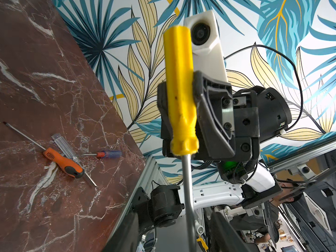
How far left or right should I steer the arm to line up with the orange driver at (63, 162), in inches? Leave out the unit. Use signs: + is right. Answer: -8.8
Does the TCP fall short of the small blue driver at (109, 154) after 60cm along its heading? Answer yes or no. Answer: no
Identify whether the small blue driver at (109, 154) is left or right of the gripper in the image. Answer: left
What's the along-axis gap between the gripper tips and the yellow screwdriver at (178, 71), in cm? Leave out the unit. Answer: 2.4
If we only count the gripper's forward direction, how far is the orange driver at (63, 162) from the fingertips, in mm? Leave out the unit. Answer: 190
